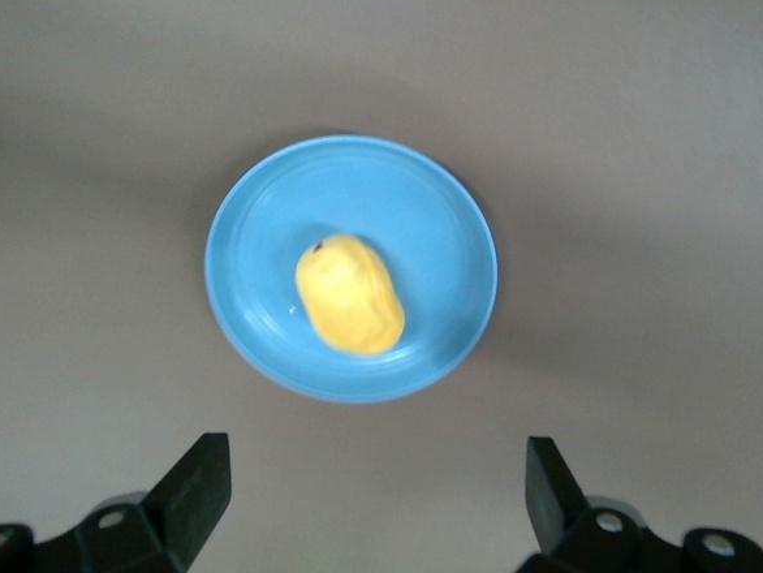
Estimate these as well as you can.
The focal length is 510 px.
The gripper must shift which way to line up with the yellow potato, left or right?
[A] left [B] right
A
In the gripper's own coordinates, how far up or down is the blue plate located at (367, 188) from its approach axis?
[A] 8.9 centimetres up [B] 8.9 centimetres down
A
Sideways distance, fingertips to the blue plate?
1.9 centimetres left
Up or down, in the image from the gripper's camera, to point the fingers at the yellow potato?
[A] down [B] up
B
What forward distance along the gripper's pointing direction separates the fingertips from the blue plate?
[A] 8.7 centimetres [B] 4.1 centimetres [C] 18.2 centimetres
C
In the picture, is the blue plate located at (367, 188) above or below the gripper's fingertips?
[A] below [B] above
B
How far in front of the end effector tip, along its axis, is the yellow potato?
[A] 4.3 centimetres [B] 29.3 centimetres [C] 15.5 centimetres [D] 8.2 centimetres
C
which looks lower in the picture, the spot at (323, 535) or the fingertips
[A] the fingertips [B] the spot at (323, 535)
B
